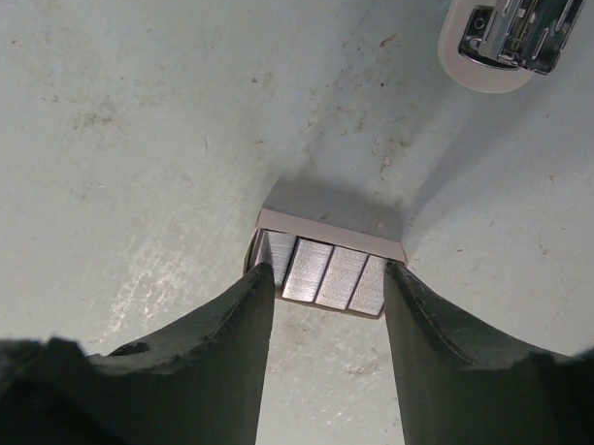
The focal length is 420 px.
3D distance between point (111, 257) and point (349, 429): 143 mm
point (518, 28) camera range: 92 mm
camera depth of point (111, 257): 168 mm
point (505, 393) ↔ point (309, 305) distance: 116 mm
